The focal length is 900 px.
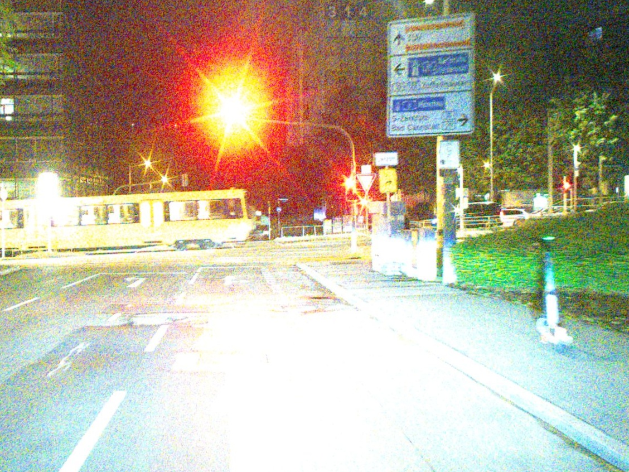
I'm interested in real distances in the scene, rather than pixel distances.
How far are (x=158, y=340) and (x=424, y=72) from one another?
407 inches

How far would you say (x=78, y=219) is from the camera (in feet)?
187

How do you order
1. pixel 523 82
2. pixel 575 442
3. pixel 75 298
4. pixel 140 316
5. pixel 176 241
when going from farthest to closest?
pixel 523 82, pixel 176 241, pixel 75 298, pixel 140 316, pixel 575 442

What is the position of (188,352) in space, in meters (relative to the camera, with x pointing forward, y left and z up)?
(10.94, 1.54, -1.36)

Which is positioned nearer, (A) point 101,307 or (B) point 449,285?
(A) point 101,307

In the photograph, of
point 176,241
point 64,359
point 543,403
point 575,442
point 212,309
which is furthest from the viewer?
point 176,241

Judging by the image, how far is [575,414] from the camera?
23.2 feet

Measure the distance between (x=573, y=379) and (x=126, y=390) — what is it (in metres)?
4.17

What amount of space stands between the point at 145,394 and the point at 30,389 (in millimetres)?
1159

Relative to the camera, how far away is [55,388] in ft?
27.4

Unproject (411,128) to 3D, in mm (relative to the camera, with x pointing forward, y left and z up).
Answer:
(20269, -2163, 2292)

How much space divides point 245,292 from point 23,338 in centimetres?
852

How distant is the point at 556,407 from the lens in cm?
736

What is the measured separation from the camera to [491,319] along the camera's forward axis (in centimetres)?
1303

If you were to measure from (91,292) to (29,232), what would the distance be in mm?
36332

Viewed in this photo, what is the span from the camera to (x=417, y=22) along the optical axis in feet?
66.2

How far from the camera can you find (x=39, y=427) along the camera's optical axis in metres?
6.79

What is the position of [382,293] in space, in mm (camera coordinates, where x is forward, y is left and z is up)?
(18081, -1361, -1088)

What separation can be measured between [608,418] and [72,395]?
4568 millimetres

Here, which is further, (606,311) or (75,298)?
(75,298)

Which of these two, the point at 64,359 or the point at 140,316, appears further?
the point at 140,316

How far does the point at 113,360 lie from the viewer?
10.3 metres

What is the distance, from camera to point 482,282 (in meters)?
18.2
